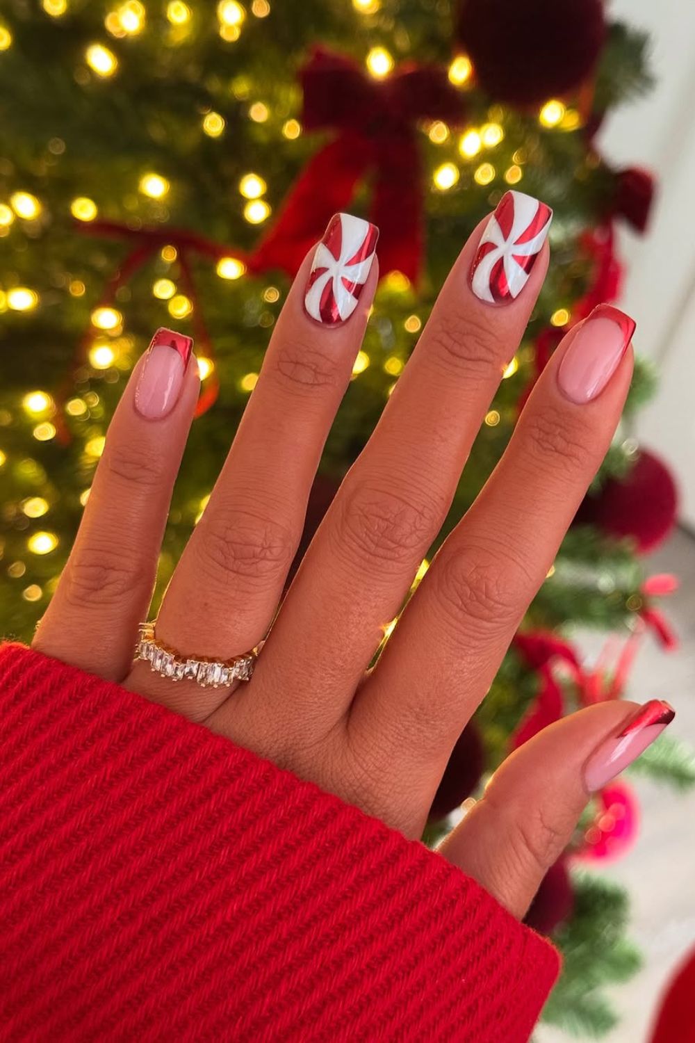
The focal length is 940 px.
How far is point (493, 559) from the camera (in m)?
0.161
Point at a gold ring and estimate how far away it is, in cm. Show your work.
Pixel: (192, 665)
Edge pixels: (135, 649), (250, 676)
Size in the image = sqrt((250 - 135)^2 + (676 - 649)^2) = 118 px
True size: about 2.0 cm
Distance from the camera = focal length * true size / size in the image = 940 * 2.0 / 118 = 15.9 cm
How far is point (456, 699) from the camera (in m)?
0.165
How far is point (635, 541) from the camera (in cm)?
23.4
